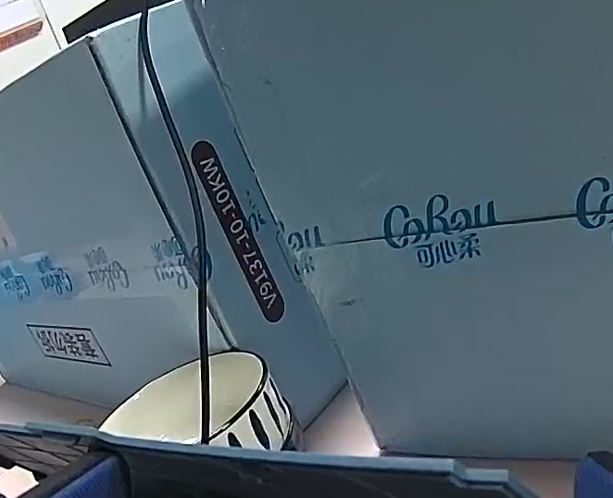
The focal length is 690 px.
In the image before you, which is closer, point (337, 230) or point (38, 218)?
point (337, 230)

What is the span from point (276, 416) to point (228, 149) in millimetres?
158

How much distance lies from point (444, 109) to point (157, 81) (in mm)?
162

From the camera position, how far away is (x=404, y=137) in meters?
0.28

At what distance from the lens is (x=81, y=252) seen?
1.522ft

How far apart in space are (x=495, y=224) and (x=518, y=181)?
0.073ft

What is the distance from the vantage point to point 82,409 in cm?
60.7

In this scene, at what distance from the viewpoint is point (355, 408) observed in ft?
1.46

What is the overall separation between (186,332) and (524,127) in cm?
25.8

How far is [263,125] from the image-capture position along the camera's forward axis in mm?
313

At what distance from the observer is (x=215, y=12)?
296 millimetres

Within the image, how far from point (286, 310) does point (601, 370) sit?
0.21m

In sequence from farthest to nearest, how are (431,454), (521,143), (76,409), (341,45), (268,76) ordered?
(76,409) > (431,454) > (268,76) > (341,45) > (521,143)

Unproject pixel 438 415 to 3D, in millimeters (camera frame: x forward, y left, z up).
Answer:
(346, -68, -86)

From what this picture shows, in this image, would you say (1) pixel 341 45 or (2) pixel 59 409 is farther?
(2) pixel 59 409

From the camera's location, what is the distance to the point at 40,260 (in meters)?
0.52

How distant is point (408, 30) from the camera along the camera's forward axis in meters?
0.25

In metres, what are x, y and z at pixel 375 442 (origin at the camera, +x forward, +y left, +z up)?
(0.403, -0.041, -0.117)

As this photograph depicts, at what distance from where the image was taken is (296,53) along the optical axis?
0.935 ft

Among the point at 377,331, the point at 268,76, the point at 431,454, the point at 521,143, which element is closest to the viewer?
the point at 521,143

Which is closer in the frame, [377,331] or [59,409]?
[377,331]

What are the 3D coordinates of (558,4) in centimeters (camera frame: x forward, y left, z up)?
(22.0, -8.7, 8.7)

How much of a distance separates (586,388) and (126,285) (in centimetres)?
29.7
